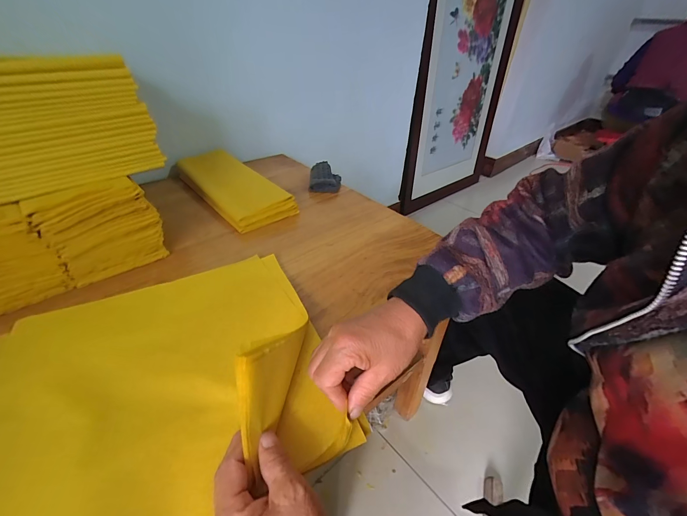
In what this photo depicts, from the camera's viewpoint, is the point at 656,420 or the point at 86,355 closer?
the point at 656,420

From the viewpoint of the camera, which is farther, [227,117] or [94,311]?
[227,117]

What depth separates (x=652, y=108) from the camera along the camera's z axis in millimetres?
1565

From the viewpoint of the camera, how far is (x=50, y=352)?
32.9 cm

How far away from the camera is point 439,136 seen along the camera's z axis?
1465 mm

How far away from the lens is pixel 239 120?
85.2cm

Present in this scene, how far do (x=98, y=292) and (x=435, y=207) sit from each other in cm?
153.6

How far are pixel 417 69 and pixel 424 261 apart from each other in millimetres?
1017

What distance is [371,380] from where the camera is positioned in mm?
274

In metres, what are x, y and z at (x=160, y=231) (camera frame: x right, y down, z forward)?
(-0.275, -0.039, 0.462)

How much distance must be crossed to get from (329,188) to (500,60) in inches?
55.85

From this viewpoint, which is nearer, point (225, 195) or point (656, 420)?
point (656, 420)

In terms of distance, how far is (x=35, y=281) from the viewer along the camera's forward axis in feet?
1.27

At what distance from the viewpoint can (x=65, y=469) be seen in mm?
239

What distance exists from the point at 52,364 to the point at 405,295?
0.37m

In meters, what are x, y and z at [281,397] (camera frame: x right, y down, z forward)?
(-0.055, 0.124, 0.273)

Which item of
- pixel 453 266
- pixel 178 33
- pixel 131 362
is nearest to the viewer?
pixel 453 266

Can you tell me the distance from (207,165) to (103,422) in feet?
1.71

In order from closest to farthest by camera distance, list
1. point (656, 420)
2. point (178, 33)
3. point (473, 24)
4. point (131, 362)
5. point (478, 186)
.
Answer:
point (656, 420), point (131, 362), point (178, 33), point (473, 24), point (478, 186)

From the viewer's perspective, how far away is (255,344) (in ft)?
0.84

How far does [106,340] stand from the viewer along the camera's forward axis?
34.3cm

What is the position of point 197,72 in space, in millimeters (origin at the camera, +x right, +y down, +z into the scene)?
(-289, -368, 609)

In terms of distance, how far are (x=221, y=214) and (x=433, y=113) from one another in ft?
3.75
